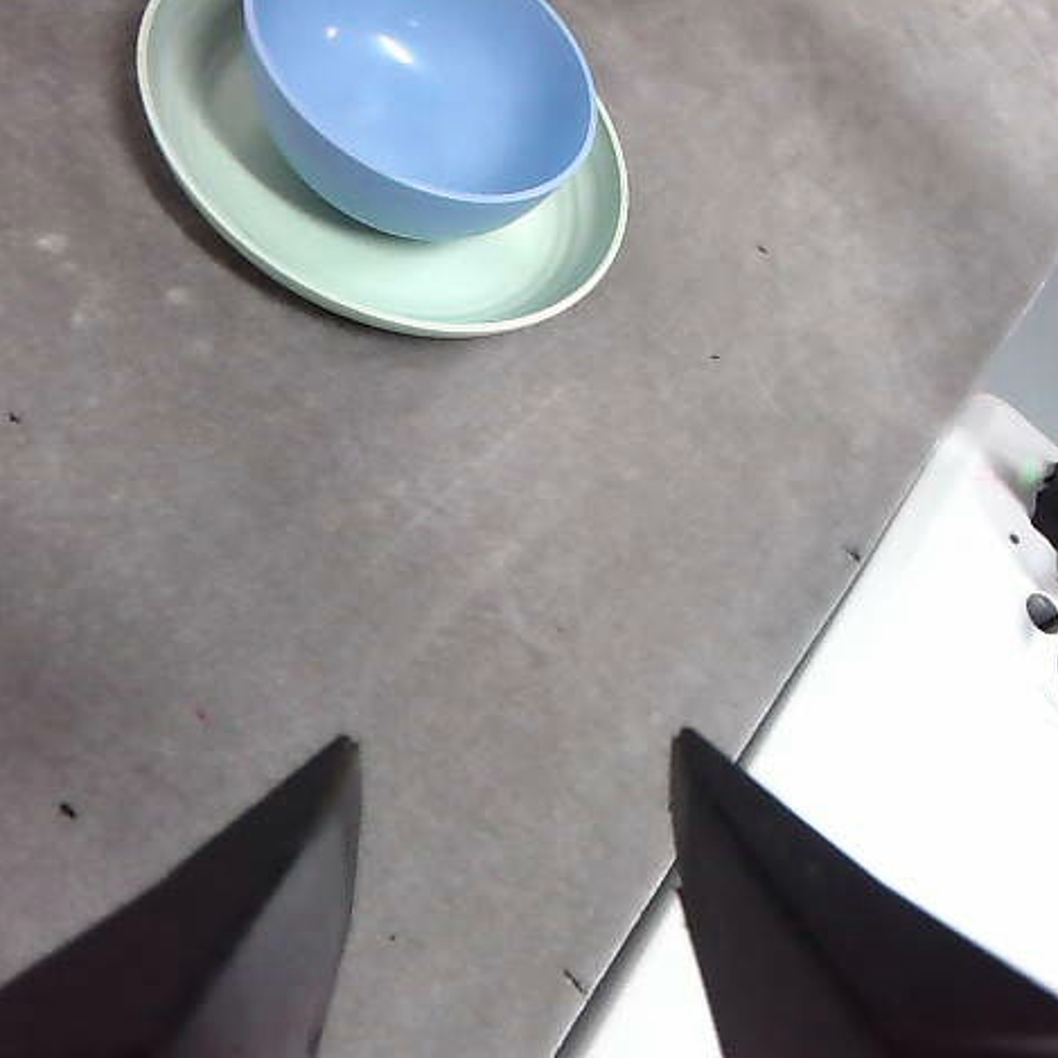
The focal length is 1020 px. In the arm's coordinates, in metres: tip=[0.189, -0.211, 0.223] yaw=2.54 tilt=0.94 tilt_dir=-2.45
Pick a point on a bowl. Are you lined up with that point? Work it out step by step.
Bowl: pixel (425, 98)
Going straight down, the gripper lands at: (275, 970)
Gap right in the picture: about 0.021 m
Gap up in the picture: about 0.343 m
Picture right, in the arm's axes = (cos(yaw), sin(yaw)) = (cos(2.54), sin(2.54)) = (-0.824, 0.566)
Picture up, in the arm's axes = (-sin(yaw), cos(yaw)) = (-0.566, -0.824)
Move = gap right * picture right + gap up * picture up = 0.021 * (-0.824, 0.566) + 0.343 * (-0.566, -0.824) = (-0.211, -0.271) m
New position = tip + move = (0.189, -0.211) + (-0.211, -0.271) = (-0.022, -0.482) m
Distance to move = sqrt((-0.211)^2 + (-0.271)^2) = 0.343 m
Lined up (within 0.02 m)? 0.343 >= 0.02, so no
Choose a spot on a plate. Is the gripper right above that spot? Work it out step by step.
Plate: pixel (510, 278)
Going straight down, the gripper lands at: (275, 970)
Gap right in the picture: about 0.064 m
Gap up in the picture: about 0.265 m
Picture right, in the arm's axes = (cos(yaw), sin(yaw)) = (cos(2.54), sin(2.54)) = (-0.824, 0.566)
Picture up, in the arm's axes = (-sin(yaw), cos(yaw)) = (-0.566, -0.824)
Move = gap right * picture right + gap up * picture up = 0.064 * (-0.824, 0.566) + 0.265 * (-0.566, -0.824) = (-0.203, -0.182) m
New position = tip + move = (0.189, -0.211) + (-0.203, -0.182) = (-0.014, -0.393) m
Distance to move = sqrt((-0.203)^2 + (-0.182)^2) = 0.273 m
Lined up (within 0.02 m)? 0.273 >= 0.02, so no
